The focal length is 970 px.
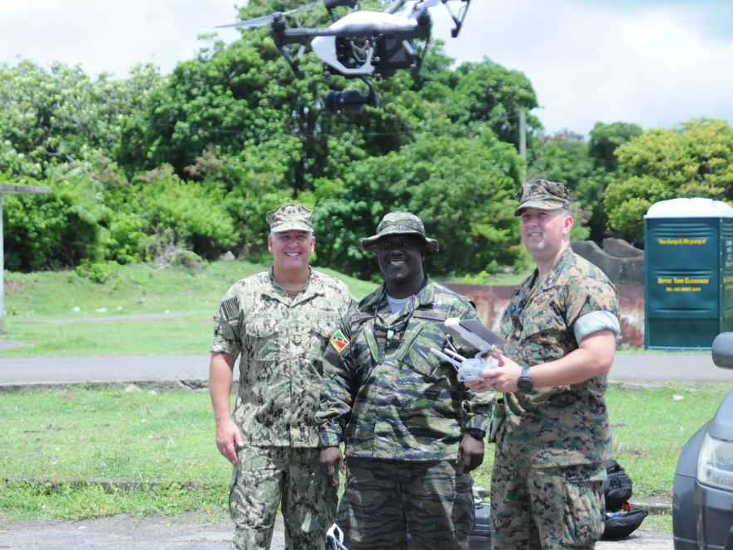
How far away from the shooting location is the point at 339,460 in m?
4.06

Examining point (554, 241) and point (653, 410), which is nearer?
point (554, 241)

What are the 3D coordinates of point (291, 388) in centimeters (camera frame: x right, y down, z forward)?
(-34, 52, 444)

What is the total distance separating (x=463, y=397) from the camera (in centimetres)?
400

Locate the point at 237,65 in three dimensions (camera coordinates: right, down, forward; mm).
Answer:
(-5114, -8277, 38444)

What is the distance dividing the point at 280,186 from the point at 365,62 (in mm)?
27789

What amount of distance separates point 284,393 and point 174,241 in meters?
30.8

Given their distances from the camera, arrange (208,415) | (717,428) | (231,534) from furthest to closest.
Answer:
1. (208,415)
2. (231,534)
3. (717,428)

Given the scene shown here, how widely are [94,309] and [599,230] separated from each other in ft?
98.3

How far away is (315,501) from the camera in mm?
4387

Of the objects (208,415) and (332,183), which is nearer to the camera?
(208,415)

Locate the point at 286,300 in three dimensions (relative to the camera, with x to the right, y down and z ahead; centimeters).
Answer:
(-37, 12, 455)

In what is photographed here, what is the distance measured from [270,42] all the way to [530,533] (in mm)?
36485

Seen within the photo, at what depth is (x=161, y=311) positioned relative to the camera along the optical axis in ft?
88.7

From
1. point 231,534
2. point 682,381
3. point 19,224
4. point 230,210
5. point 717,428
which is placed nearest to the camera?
point 717,428

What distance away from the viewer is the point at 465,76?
4816 centimetres

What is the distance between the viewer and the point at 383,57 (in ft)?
34.8

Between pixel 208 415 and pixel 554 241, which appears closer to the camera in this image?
pixel 554 241

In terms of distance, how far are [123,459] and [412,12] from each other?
5876mm

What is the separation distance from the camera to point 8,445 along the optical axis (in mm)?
8079

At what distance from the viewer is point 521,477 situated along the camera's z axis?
381cm

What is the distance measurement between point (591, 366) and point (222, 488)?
3.64 m

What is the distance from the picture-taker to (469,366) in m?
3.65
